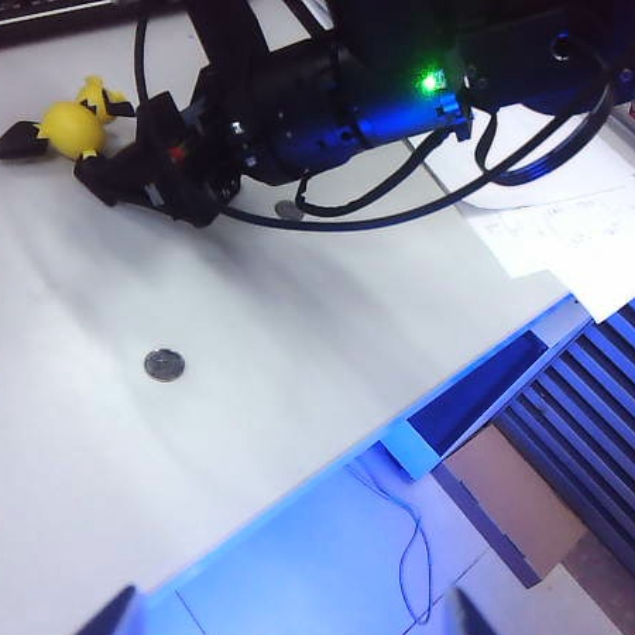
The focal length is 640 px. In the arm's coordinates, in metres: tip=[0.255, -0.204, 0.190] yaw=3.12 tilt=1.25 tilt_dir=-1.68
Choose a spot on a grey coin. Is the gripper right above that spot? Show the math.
Grey coin: at (164, 367)
Where the gripper would land: below the picture
Offset right in the picture ≈ -0.041 m
Offset up in the picture ≈ 0.160 m
Picture right, in the arm's axes = (cos(yaw), sin(yaw)) = (cos(3.12), sin(3.12)) = (-1.000, 0.022)
Picture up, in the arm's axes = (-sin(yaw), cos(yaw)) = (-0.022, -1.000)
Move = offset right × picture right + offset up × picture up = -0.041 × (-1.000, 0.022) + 0.160 × (-0.022, -1.000) = (0.037, -0.161) m
Target = tip + move = (0.255, -0.204) + (0.037, -0.161) = (0.292, -0.365) m
Distance to move = √(0.037² + (-0.161)²) = 0.165 m
Lined up (within 0.02 m)? 0.165 ≥ 0.02, so no
